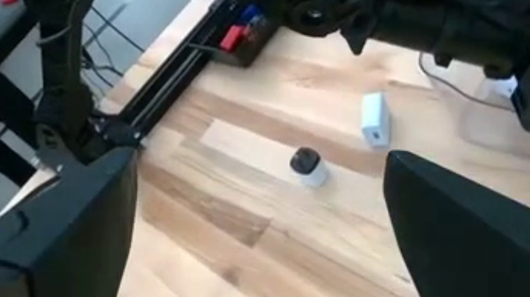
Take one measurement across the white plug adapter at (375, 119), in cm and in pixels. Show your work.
Actual size ≈ 6.1 cm
Edge pixels: (375, 93), (375, 146)
Apparent size = 146 - 93 = 53 px
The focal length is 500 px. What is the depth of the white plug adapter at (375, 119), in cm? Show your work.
Depth = focal length · actual size / apparent size = 500 · 6.1 / 53 = 57.5 cm
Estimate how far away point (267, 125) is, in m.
0.680
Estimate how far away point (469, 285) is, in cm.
7.8
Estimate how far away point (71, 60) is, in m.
0.590
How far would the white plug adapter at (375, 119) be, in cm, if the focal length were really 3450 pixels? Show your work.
Depth = focal length · actual size / apparent size = 3450 · 6.1 / 53 = 397.1 cm
